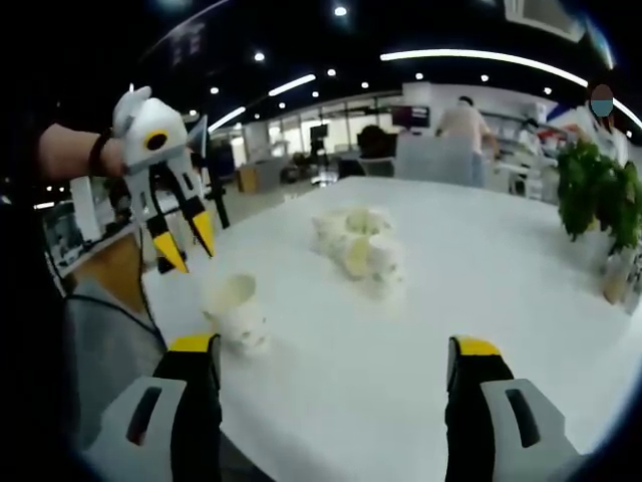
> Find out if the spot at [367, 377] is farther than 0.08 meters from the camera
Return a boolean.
true
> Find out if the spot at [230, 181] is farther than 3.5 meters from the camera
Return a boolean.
true
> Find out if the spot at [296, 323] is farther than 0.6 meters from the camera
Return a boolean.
false
